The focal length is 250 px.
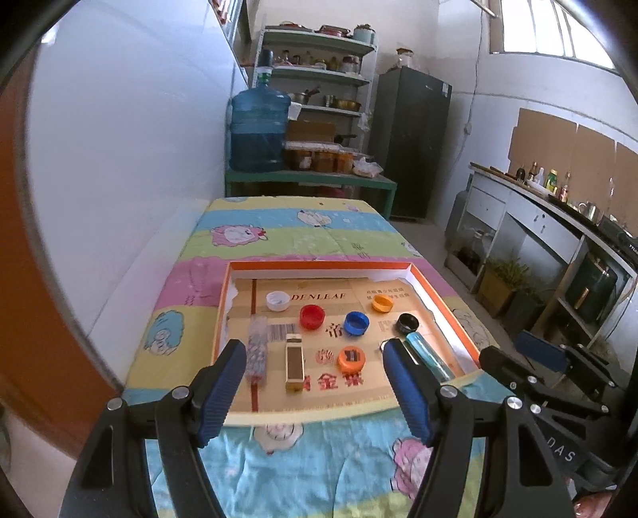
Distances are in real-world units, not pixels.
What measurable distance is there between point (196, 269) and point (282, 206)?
0.351 metres

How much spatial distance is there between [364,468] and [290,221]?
1.700 ft

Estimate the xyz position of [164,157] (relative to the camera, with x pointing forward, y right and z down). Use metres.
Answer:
(0.306, -0.247, -0.197)

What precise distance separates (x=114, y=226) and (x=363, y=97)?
2.354 metres

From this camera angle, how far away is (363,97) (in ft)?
5.791

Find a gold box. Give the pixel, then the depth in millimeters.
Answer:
(294, 366), 229 millimeters

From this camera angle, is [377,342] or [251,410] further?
[377,342]

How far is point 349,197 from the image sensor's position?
219.5 cm

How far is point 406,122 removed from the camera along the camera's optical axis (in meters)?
1.684

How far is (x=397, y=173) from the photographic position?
1979 mm

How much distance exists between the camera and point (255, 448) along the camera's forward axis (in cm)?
17.0

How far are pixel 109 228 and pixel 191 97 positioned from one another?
381mm

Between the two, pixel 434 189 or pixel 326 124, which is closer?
pixel 326 124

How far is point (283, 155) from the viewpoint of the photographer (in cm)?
102.4

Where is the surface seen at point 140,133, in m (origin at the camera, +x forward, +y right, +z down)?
(0.210, -0.225, -0.186)

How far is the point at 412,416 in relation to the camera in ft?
0.242

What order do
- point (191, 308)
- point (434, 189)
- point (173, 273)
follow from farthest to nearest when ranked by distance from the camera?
point (434, 189) > point (173, 273) > point (191, 308)

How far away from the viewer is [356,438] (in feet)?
0.619

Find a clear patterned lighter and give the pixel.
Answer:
(257,352)
